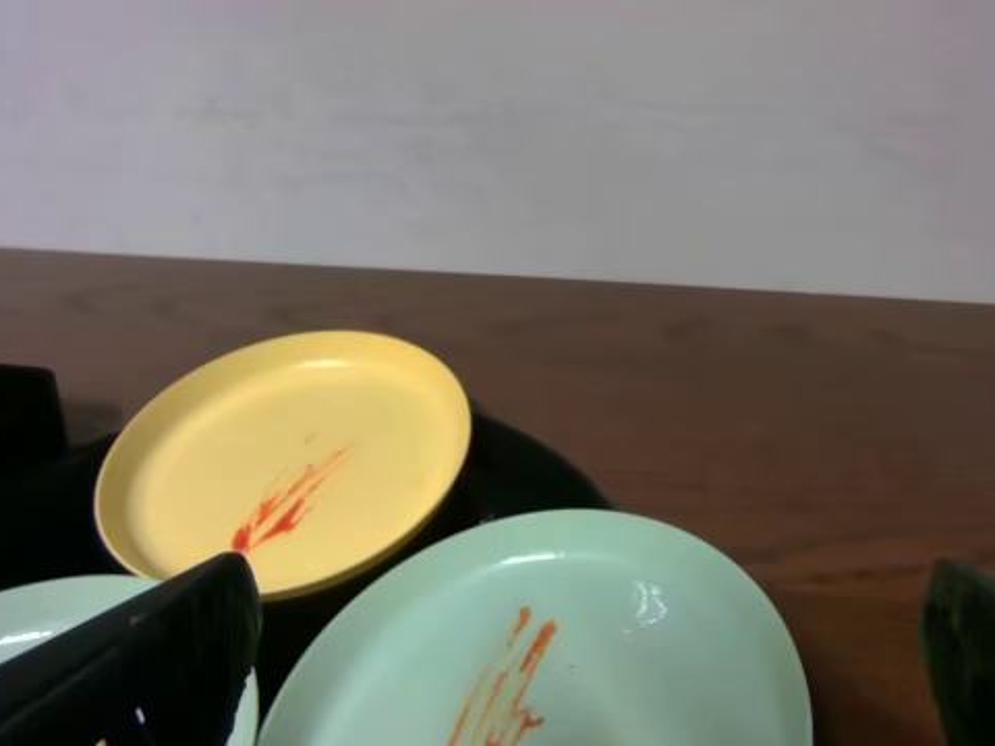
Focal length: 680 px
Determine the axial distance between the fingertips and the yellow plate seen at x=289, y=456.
Approx. 0.253 meters.
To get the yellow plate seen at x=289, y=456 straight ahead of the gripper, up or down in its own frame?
Down.
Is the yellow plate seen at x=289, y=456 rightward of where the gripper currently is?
No.
